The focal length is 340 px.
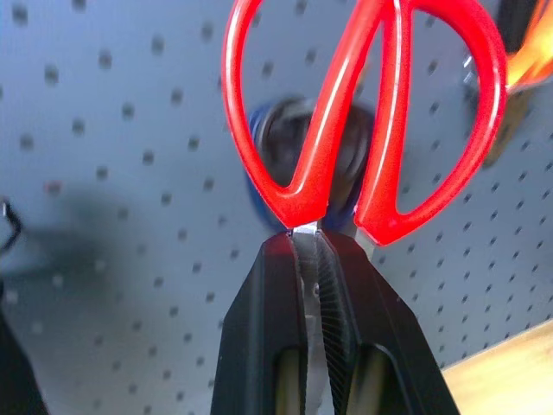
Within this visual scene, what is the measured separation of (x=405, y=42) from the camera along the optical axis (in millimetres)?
87

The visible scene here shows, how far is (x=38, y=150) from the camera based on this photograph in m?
0.17

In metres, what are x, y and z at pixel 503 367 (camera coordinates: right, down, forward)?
(0.210, 0.148, 0.316)

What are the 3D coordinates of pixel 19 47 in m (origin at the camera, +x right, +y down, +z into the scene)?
(-0.115, -0.072, 0.150)

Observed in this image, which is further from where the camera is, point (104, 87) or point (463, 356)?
point (463, 356)

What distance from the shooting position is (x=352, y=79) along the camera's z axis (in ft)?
0.29

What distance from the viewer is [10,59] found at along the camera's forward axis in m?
0.15

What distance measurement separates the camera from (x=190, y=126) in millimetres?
179

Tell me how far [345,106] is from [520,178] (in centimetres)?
22.9

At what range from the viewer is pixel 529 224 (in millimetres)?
275

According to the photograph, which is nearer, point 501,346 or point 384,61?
point 384,61

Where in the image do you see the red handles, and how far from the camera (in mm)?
(391,112), 90 mm

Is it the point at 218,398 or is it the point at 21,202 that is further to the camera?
the point at 21,202

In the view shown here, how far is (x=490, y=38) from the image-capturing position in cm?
8.8

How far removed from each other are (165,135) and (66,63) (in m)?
0.05

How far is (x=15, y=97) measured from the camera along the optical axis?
0.16 metres

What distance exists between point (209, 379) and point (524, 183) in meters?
0.28
